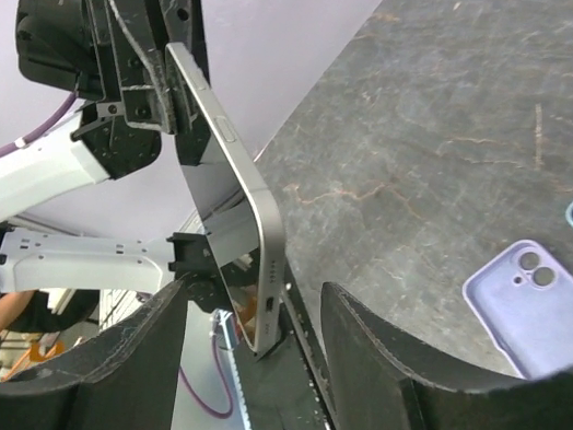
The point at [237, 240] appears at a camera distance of 146 mm.
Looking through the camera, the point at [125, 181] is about 812 mm away.
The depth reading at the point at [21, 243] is 462 mm.
